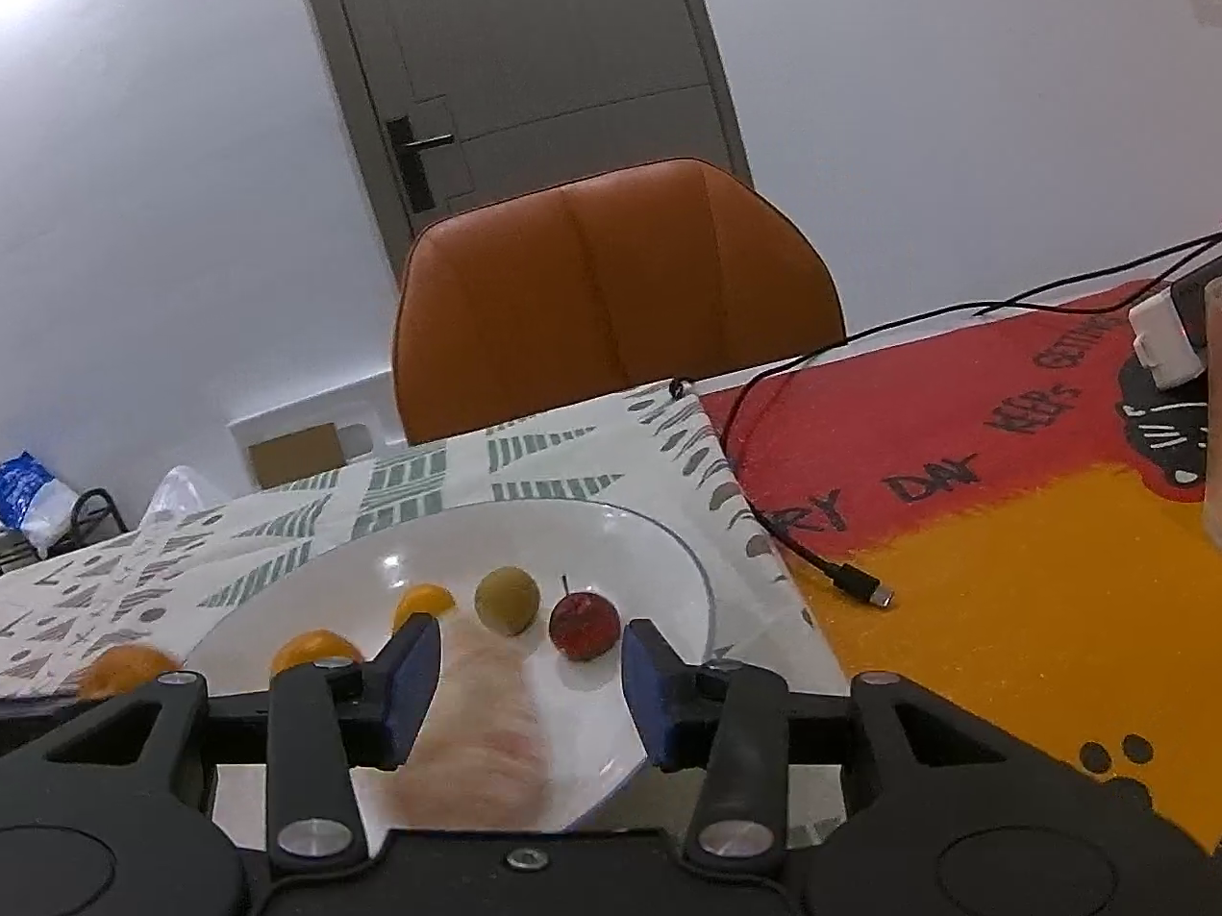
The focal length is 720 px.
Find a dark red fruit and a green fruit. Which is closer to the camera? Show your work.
Dark red fruit: at (584, 621), depth ≈ 24.8 cm
Green fruit: at (509, 595), depth ≈ 27.5 cm
Depths: 24.8 < 27.5
Answer: dark red fruit
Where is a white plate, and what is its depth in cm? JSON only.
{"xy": [615, 552], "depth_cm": 26.9}
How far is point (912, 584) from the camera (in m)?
0.25
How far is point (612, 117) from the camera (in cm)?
152.5
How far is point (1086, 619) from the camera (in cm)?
19.3
